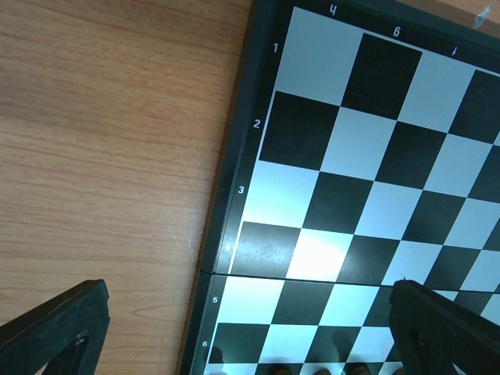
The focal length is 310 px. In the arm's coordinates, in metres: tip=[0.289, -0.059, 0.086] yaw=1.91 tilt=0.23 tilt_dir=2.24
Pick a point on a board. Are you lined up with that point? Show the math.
Board: pixel (358, 187)
Where the gripper would land: (223, 218)
Error right in the image ≈ 0.070 m
Error up in the image ≈ 0.011 m
Image right, in the arm's axes = (cos(yaw), sin(yaw)) = (cos(1.91), sin(1.91)) = (-0.333, 0.943)
Image up, in the arm's axes = (-sin(yaw), cos(yaw)) = (-0.943, -0.333)
Move = error right × image right + error up × image up = 0.070 × (-0.333, 0.943) + 0.011 × (-0.943, -0.333) = (-0.034, 0.062) m
Goal = tip + move = (0.289, -0.059) + (-0.034, 0.062) = (0.255, 0.003) m
Distance to move = √((-0.034)² + 0.062²) = 0.071 m
Lined up (within 0.02 m)? 0.071 ≥ 0.02, so no
